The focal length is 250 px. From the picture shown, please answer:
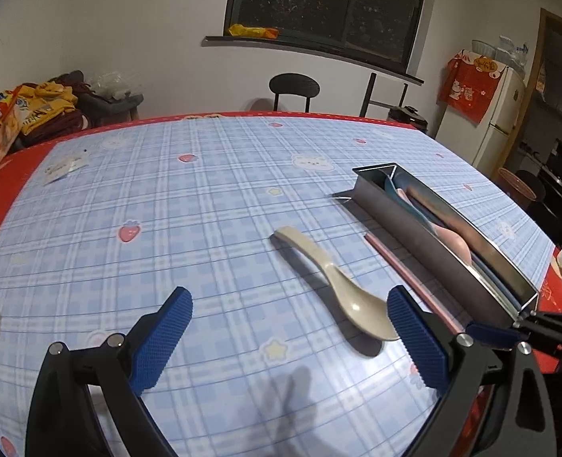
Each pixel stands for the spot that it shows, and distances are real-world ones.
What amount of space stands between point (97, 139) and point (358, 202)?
0.488 meters

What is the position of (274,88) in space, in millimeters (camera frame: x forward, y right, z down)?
(1031, -37, -662)

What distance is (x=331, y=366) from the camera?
0.149 meters

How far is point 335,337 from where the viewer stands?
0.548ft

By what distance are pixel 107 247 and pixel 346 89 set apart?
5.038 ft

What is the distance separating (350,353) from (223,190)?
21.9cm

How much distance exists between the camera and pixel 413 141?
581 millimetres

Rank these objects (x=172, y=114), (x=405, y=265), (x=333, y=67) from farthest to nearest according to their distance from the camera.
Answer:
(x=333, y=67)
(x=172, y=114)
(x=405, y=265)

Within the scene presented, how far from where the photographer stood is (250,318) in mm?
172

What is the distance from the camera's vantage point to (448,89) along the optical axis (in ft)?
4.642

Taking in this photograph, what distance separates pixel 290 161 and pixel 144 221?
8.89 inches

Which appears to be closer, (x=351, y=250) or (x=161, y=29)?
(x=351, y=250)

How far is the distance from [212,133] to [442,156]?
0.584 meters

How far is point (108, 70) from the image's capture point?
748 millimetres

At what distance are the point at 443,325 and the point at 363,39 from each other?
5.882 ft

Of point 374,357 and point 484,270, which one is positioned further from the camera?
point 484,270

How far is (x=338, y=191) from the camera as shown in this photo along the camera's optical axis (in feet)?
1.041

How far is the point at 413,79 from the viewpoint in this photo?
1375 millimetres

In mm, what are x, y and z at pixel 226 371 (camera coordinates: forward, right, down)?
(139, -36, 93)

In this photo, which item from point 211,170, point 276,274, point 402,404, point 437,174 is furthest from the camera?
point 437,174

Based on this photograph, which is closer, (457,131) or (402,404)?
(402,404)

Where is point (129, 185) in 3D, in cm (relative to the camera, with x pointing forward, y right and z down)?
(26.7, -19.4, -5.3)

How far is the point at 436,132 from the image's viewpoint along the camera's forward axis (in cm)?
183.7
